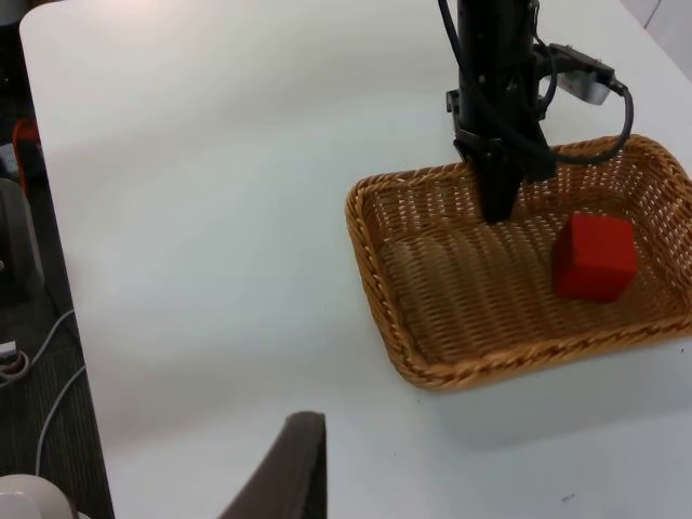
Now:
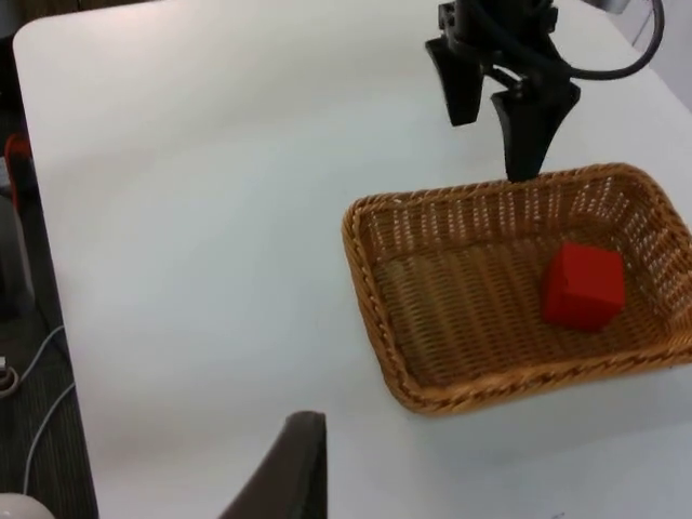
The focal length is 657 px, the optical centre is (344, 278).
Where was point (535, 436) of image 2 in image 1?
[545, 413]
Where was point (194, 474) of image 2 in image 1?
[200, 452]
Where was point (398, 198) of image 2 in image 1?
[401, 177]
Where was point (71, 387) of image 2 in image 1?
[82, 370]
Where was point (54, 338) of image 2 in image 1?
[64, 322]
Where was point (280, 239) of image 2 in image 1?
[285, 217]
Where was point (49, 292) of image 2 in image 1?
[58, 276]
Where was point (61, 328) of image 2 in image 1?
[71, 312]
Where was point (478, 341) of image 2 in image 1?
[487, 317]
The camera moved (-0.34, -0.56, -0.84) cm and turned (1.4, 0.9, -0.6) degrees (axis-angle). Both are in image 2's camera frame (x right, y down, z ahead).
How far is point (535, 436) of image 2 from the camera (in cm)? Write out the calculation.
Match in image 1: (545, 413)
Lens distortion: small
Corrected for the turn = (545, 413) rotated by (-1.4, -0.9, 0.6) degrees = (533, 431)
Parallax in y = 431 - 436 = -5 px, too small to triangulate
Depth ~ 52.5 cm
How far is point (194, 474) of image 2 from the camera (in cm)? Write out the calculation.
Match in image 1: (200, 452)
Lens distortion: small
Corrected for the turn = (200, 452) rotated by (-1.4, -0.9, 0.6) degrees = (186, 468)
Parallax in x = 186 - 194 = -8 px, too small to triangulate
Depth ~ 48.0 cm
